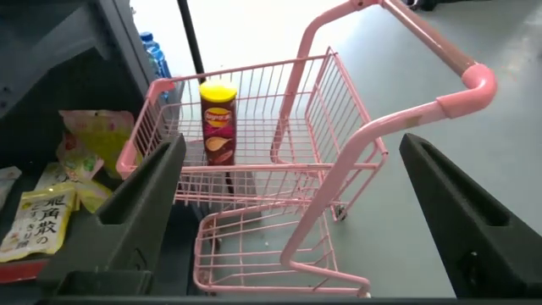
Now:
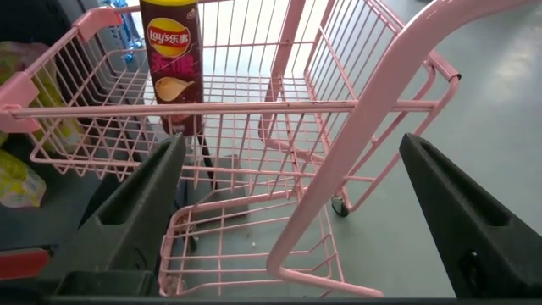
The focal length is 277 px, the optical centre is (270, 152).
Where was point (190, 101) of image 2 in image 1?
[228, 150]
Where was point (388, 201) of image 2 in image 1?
[380, 205]
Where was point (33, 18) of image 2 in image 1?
[117, 92]
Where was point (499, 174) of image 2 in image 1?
[479, 179]
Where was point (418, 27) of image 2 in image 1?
[357, 137]
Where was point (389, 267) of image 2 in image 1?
[379, 261]
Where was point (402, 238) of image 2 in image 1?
[391, 237]
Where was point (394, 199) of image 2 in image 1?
[385, 203]
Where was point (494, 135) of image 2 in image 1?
[477, 143]
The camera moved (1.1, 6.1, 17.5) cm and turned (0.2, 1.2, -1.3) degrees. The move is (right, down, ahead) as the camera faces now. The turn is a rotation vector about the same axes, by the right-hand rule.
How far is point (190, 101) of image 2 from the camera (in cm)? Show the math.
Same point in image 1: (228, 150)
Lens distortion: small
Corrected for the turn = (228, 150) rotated by (-0.2, -1.2, 1.3) degrees = (222, 150)
Disparity in y = 150 - 101 = 49 px
Pixels from centre = 150 - 152 = -2 px
Depth = (focal length × move down - pixels from centre × move ahead) / disparity = (277 × 6.1 - (-2) × 17.5) / 49 = (1689.7 - (-35)) / 49 = 1724.7 / 49 = 35.2 cm
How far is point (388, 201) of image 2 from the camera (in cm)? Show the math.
Same point in image 1: (380, 205)
Lens distortion: small
Corrected for the turn = (380, 205) rotated by (-0.2, -1.2, 1.3) degrees = (372, 208)
Disparity in x = 372 - 388 = -16 px
Pixels from centre = 372 - 270 = 102 px
Depth = (focal length × move right - pixels from centre × move ahead) / disparity = (277 × 1.1 - 102 × 17.5) / (-16) = (304.7 - 1785) / (-16) = -1480.3 / (-16) = 92.5 cm
